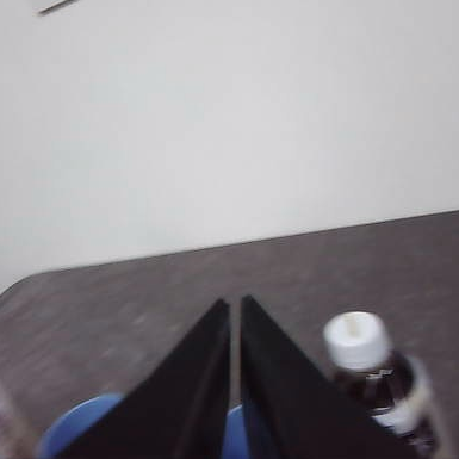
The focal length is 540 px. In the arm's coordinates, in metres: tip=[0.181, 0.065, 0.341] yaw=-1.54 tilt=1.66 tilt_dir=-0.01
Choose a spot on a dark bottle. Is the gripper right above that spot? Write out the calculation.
Dark bottle: pixel (374, 382)
Where the gripper would land: below the picture
Error right in the picture ≈ 0.028 m
Error up in the picture ≈ 0.142 m
Picture right, in the arm's axes = (cos(yaw), sin(yaw)) = (cos(-1.54), sin(-1.54)) = (0.031, -1.000)
Picture up, in the arm's axes = (-sin(yaw), cos(yaw)) = (1.000, 0.031)
Move = error right × picture right + error up × picture up = 0.028 × (0.031, -1.000) + 0.142 × (1.000, 0.031) = (0.143, -0.024) m
Goal = tip + move = (0.181, 0.065) + (0.143, -0.024) = (0.324, 0.041) m
Distance to move = √(0.143² + (-0.024)²) = 0.145 m
Lined up (within 0.02 m)? 0.145 ≥ 0.02, so no
